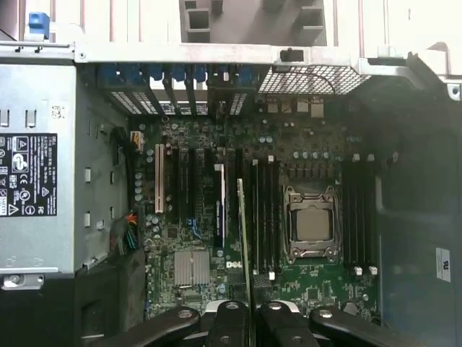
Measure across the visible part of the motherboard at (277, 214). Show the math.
Physical size ~ 30.9 cm
Opposite edges: (138, 219), (372, 211)
Size in the image = sqrt((372 - 138)**2 + (219 - 211)**2) = 234 px
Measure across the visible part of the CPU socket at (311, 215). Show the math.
Physical size ~ 8.6 cm
Opposite edges: (311, 191), (313, 256)
Size in the image = sqrt((313 - 311)**2 + (256 - 191)**2) = 65 px
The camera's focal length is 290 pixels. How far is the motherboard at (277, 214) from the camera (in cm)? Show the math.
Distance = focal length * physical size / size in the image = 290 * 30.9 / 234 = 38.3 cm
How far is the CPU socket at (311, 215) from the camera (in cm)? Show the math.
Distance = focal length * physical size / size in the image = 290 * 8.6 / 65 = 38.4 cm
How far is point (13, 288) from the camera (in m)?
0.214
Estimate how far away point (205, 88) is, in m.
0.280
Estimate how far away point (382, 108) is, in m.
0.338
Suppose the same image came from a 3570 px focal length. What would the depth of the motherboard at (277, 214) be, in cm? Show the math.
Distance = focal length * physical size / size in the image = 3570 * 30.9 / 234 = 471.4 cm
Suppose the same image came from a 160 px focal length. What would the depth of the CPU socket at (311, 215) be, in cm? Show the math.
Distance = focal length * physical size / size in the image = 160 * 8.6 / 65 = 21.2 cm
